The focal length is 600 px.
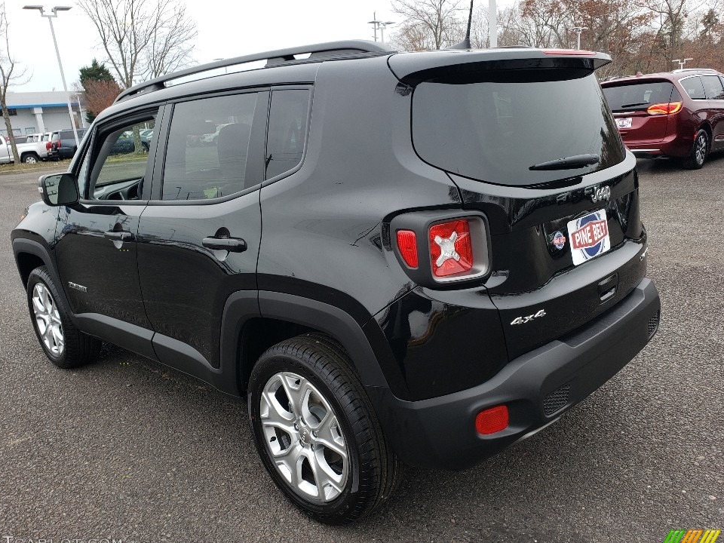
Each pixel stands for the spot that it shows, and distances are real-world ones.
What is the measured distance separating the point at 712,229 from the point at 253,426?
584 cm

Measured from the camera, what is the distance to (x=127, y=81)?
2840 cm

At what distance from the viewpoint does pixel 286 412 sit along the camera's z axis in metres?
2.45

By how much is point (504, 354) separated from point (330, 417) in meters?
0.70

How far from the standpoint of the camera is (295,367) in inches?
89.6

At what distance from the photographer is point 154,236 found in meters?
2.87

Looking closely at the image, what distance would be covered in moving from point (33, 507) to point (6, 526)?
0.43 ft

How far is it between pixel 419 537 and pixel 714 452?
1.38m

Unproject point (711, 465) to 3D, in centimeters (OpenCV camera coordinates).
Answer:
(148, 82, 255)

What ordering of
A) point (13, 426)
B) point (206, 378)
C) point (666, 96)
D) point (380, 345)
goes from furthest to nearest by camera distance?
point (666, 96), point (13, 426), point (206, 378), point (380, 345)

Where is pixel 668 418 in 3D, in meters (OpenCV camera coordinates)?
(1.49, 0.72, 2.93)

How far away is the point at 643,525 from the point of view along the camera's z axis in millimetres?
2243

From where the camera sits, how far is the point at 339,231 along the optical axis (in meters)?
2.11

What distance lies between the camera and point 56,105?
7508 cm

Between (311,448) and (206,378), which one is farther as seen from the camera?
(206,378)

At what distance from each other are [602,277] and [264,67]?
167cm

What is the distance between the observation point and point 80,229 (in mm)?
3477

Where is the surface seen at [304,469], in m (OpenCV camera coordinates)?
(-0.24, 0.83, 2.50)

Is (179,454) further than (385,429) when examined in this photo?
Yes

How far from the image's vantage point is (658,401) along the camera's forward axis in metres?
3.09

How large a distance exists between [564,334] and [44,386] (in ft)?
10.9

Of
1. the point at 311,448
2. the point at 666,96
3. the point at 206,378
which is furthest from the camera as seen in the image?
the point at 666,96

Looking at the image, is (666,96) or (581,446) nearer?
(581,446)
